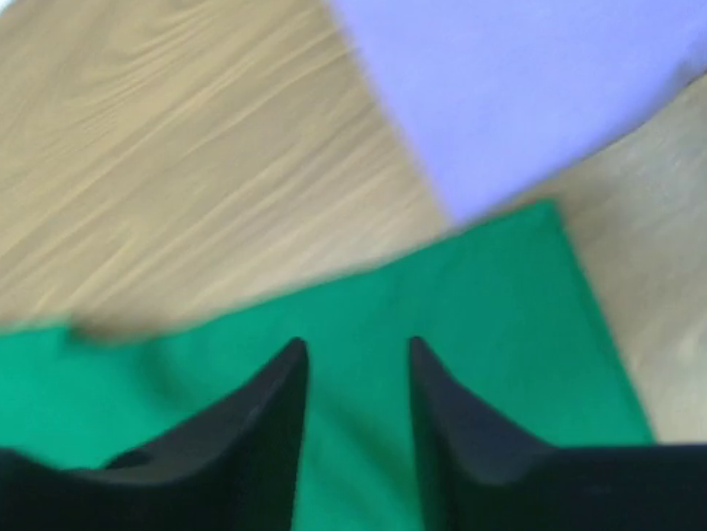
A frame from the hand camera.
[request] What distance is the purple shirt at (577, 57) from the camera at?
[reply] About 0.186 m.
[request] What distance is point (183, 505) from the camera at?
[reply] About 0.063 m.
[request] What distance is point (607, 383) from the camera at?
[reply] About 0.212 m.
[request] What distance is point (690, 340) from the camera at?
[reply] About 0.201 m.
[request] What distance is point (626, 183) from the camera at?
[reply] About 0.204 m.
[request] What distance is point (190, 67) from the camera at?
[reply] About 0.269 m.
